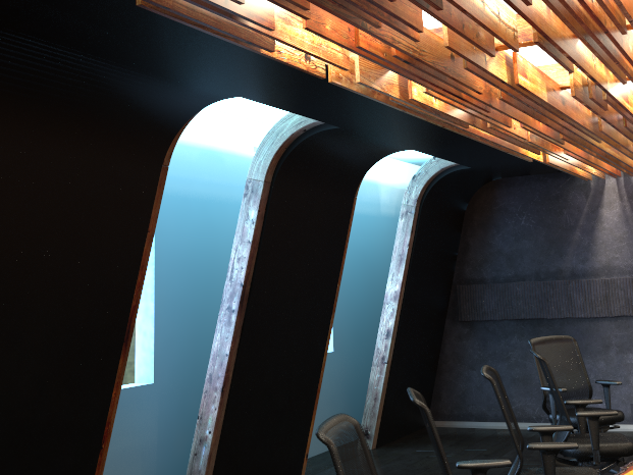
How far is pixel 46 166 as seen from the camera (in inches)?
209

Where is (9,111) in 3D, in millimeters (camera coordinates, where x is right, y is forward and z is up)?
(-1684, 4937, 692)

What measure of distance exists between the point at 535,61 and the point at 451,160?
2200mm

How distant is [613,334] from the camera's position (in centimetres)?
1087

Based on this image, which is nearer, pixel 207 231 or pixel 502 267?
pixel 207 231

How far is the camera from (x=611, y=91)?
225 inches

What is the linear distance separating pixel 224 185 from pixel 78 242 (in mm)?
3433

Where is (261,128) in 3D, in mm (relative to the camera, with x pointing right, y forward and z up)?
(-601, 9716, 1176)

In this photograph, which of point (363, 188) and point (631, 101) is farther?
point (363, 188)

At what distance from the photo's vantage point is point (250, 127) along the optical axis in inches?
374

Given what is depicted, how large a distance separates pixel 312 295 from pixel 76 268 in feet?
10.3

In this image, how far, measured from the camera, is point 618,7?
4112mm

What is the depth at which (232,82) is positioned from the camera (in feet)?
18.1

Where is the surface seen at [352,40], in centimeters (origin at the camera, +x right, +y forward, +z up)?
(18, 438, 98)

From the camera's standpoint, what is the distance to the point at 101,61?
4.93m

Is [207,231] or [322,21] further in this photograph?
[207,231]

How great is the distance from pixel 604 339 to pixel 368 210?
3.35 m

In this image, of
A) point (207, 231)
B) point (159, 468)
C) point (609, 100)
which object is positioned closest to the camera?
point (609, 100)

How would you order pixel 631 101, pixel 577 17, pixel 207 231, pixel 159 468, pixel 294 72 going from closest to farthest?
pixel 577 17, pixel 294 72, pixel 631 101, pixel 159 468, pixel 207 231

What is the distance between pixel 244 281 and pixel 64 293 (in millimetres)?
2034

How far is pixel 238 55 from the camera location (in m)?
4.90

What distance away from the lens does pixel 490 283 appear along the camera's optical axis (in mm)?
11594

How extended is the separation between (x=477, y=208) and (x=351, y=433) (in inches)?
319
